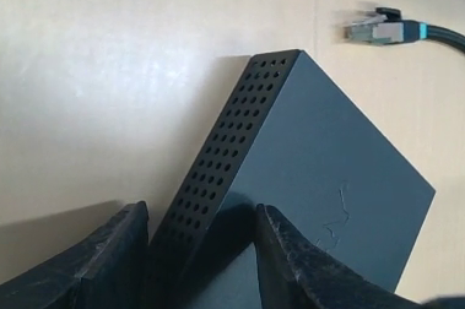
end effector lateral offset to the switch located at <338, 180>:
48 millimeters to the right.
